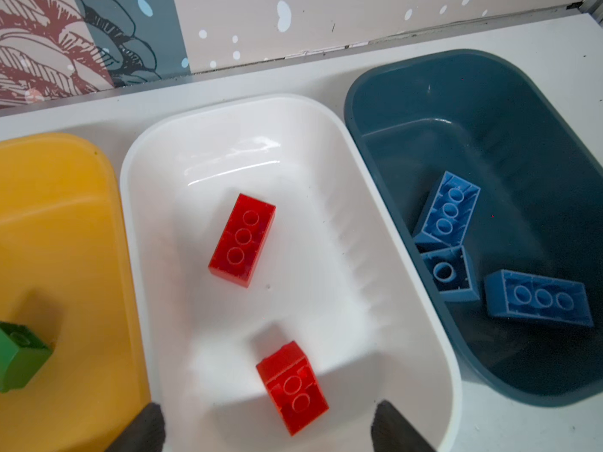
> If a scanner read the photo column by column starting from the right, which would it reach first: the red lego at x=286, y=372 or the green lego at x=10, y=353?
the red lego
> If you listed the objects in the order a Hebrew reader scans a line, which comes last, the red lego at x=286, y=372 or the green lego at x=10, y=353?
the green lego
